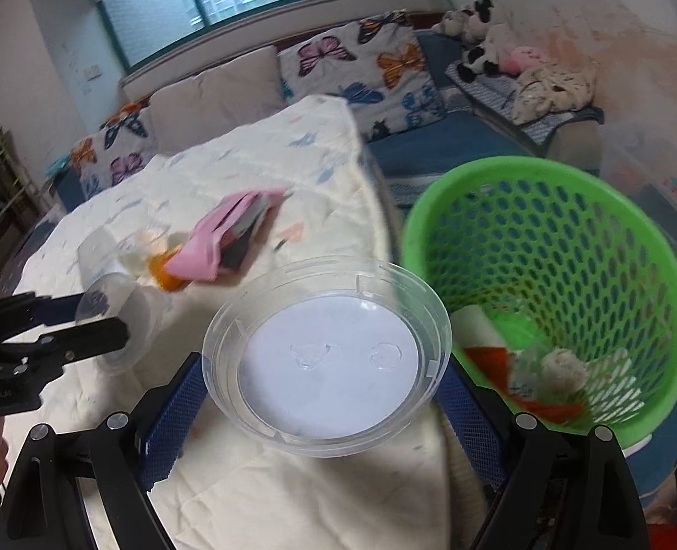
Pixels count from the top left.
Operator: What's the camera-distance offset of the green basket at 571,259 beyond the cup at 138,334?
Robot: approximately 13.5cm
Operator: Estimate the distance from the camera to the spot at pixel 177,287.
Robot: approximately 25.7cm
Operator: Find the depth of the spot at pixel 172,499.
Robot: approximately 13.0cm
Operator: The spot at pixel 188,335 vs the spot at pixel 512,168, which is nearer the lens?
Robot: the spot at pixel 188,335
